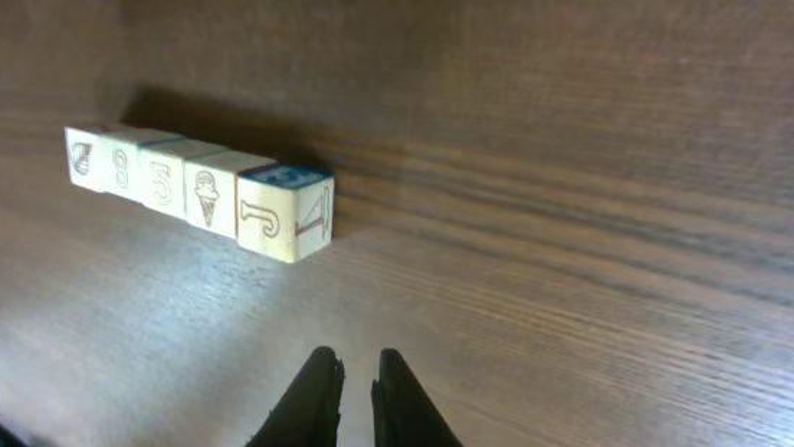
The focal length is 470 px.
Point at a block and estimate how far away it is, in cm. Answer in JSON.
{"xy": [286, 193], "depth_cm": 17.4}
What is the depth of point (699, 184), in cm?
13.4
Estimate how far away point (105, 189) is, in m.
0.23
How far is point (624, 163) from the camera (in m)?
0.14
